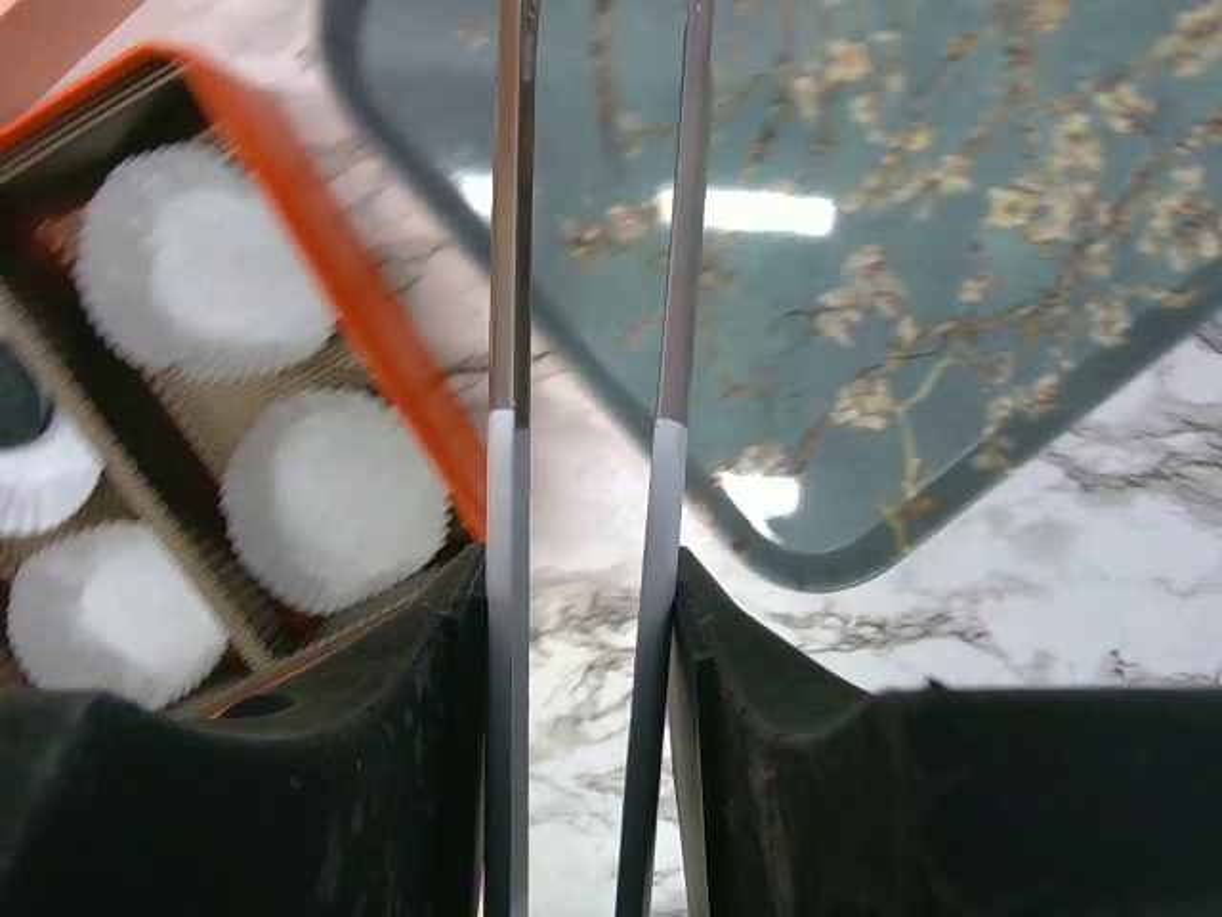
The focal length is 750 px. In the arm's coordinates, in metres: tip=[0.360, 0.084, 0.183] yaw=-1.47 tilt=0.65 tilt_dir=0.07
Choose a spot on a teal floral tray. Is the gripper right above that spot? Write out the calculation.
Teal floral tray: at (965, 211)
Going straight down, the gripper lands at: (595, 424)
Offset right in the image ~ 0.145 m
Offset up in the image ~ 0.083 m
Image right, in the arm's axes = (cos(yaw), sin(yaw)) = (cos(-1.47), sin(-1.47)) = (0.101, -0.995)
Image up, in the arm's axes = (-sin(yaw), cos(yaw)) = (0.995, 0.101)
Move = offset right * image right + offset up * image up = 0.145 * (0.101, -0.995) + 0.083 * (0.995, 0.101) = (0.097, -0.136) m
New position = tip + move = (0.360, 0.084) + (0.097, -0.136) = (0.457, -0.052) m
Length of the move = sqrt(0.097**2 + (-0.136)**2) = 0.167 m
Lined up (within 0.02 m)? 0.167 >= 0.02, so no
